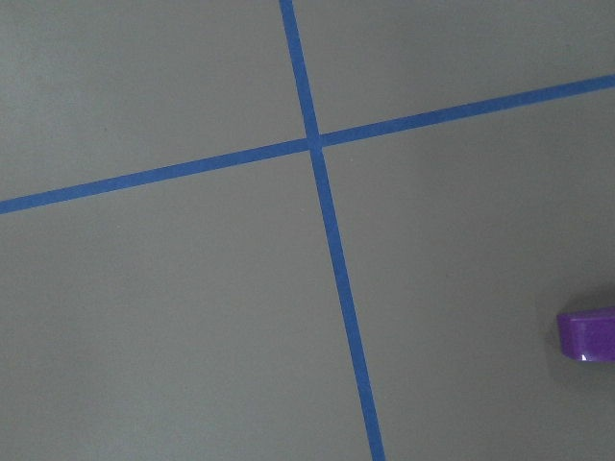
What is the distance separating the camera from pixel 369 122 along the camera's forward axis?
344 millimetres

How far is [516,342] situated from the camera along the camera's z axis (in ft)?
1.109

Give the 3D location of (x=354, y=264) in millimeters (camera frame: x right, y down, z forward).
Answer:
(35, 24, 343)

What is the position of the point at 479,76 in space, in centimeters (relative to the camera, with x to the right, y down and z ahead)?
(13.2, -12.0, 34.2)

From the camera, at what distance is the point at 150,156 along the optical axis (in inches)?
13.71

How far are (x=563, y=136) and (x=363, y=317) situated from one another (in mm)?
205

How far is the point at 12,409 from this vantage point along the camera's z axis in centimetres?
34.9

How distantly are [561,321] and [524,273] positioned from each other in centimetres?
4.3

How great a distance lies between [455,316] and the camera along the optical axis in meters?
0.340

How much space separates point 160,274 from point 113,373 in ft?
0.280

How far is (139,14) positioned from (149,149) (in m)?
0.107

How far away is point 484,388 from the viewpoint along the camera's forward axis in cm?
33.8

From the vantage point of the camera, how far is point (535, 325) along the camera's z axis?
1.108ft

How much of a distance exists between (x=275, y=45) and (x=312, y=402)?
0.277 m

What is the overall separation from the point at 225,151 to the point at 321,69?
0.098 metres

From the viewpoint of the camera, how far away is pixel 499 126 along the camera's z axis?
34.1 cm

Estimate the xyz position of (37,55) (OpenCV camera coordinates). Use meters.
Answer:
(-0.214, -0.141, 0.352)

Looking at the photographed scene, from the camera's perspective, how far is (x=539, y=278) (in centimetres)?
33.8
